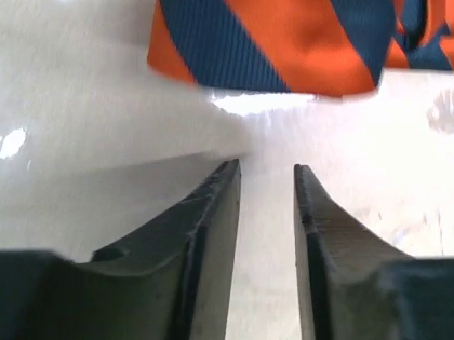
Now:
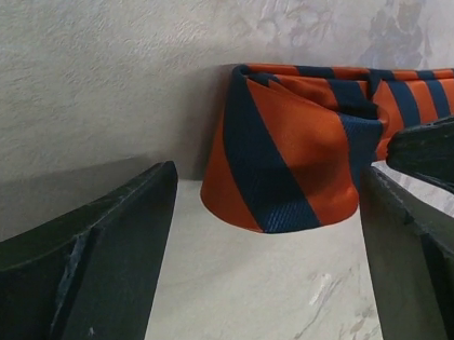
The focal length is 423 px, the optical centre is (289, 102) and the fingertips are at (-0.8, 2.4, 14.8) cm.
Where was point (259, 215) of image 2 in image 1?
[190, 59]
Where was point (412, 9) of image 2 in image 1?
out of view
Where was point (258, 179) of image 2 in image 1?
[187, 13]
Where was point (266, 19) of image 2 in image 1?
out of view
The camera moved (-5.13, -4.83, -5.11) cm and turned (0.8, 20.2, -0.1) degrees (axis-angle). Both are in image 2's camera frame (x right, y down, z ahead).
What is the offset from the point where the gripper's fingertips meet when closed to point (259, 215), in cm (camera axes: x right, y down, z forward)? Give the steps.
In image 1: (190, 59)
Lens distortion: small
Corrected for the turn = (190, 59) rotated by (-0.8, -20.2, 0.1) degrees = (11, 58)
Shift in x = 11 - 259 = -248 px
Pixels from centre = 11 - 289 = -278 px
Depth = (focal length * move right - pixels from centre * move ahead) / shift = (423 * (-5.13) - (-278) * (-5.11)) / (-248) = (-2169.99 - 1420.58) / (-248) = -3590.57 / (-248) = 14.5 cm
Right of the camera = (x - centre x) * depth / focal length = (259 - 289) * 14.5 / 423 = -1.0 cm
Down from the camera = (y - centre y) * depth / focal length = (215 - 102) * 14.5 / 423 = 3.9 cm
Offset = (right, down, depth) - fingertips = (-1.0, 3.9, 14.5) - (-0.8, 2.4, 14.8) = (-0.2, 1.5, -0.3) cm
Would the fingertips close on that exact spot? yes
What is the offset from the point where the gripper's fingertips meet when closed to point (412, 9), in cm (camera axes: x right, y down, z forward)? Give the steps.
In image 1: out of view, so can't triangulate
Depth ≈ 27.1 cm
Right of the camera = (x - centre x) * depth / focal length = (412 - 289) * 27.1 / 423 = 7.9 cm
Down from the camera = (y - centre y) * depth / focal length = (9 - 102) * 27.1 / 423 = -6.0 cm
Offset = (right, down, depth) - fingertips = (7.9, -6.0, 27.1) - (-0.8, 2.4, 14.8) = (8.7, -8.4, 12.3) cm
Would the fingertips close on that exact spot? no
